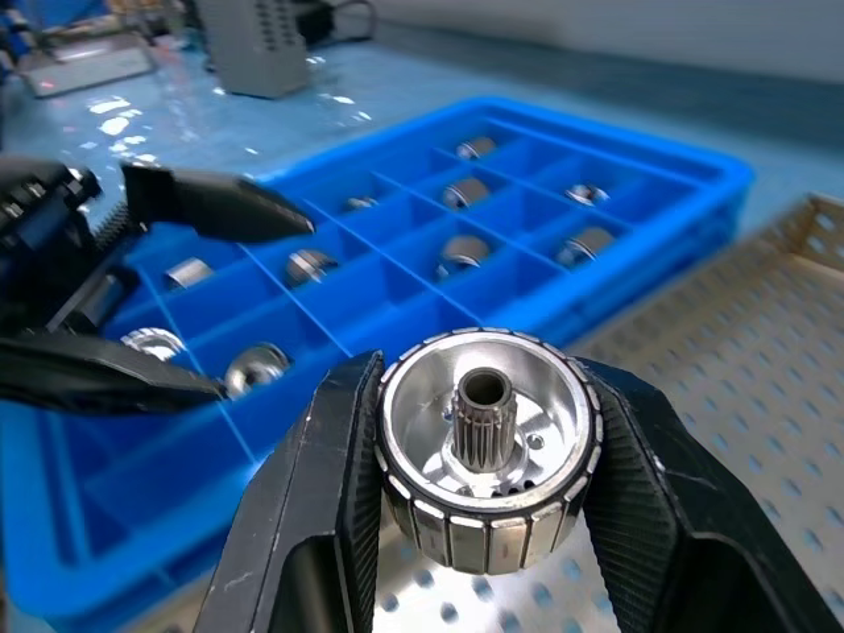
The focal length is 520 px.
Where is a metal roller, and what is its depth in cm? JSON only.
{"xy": [491, 427], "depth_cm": 7.7}
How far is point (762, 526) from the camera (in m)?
0.061
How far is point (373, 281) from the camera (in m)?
0.295
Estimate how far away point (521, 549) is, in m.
0.078
